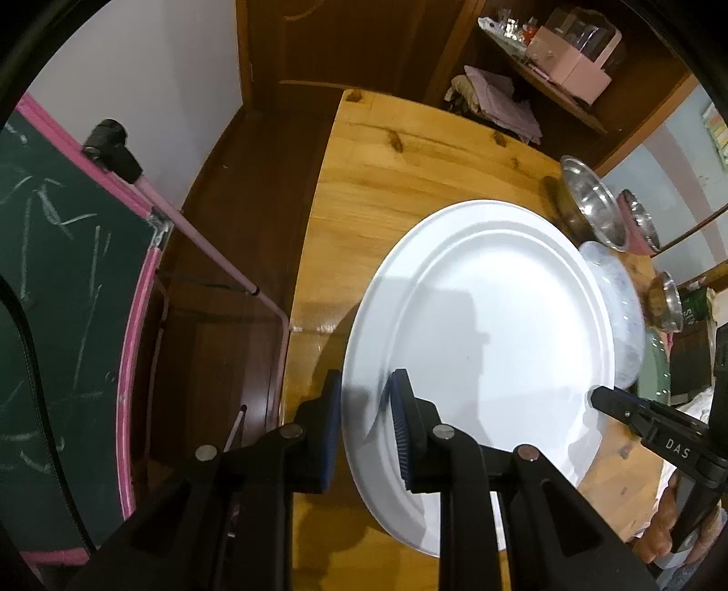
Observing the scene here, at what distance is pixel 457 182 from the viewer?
0.264 metres

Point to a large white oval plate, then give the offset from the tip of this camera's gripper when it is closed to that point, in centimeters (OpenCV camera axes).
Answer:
(492, 346), offset (7.8, -1.2, 2.4)

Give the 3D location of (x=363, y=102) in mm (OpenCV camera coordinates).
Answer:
(2, -260, 284)

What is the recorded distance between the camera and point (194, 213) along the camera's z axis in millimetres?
883

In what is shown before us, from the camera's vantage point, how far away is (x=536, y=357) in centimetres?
16.1

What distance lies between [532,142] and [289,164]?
97.1 centimetres

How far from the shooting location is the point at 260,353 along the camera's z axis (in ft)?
2.722

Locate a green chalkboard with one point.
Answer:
[59,318]

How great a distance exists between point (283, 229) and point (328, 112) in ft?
2.344

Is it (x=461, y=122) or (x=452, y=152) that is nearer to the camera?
(x=452, y=152)

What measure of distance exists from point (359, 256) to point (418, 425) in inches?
6.28

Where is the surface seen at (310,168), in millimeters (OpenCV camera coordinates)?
(-211, -580, 1045)

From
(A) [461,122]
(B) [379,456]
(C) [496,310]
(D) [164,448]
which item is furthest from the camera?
(D) [164,448]

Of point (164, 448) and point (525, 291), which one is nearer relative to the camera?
point (525, 291)

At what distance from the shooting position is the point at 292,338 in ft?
0.634

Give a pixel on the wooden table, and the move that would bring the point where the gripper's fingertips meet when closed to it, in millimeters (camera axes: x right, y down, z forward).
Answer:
[391, 182], offset (29, -155, 117)

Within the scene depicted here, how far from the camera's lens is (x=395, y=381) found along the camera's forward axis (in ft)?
0.369

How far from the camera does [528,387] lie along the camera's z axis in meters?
0.157

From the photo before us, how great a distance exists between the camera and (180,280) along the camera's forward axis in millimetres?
827

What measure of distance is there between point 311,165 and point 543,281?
111.1 centimetres
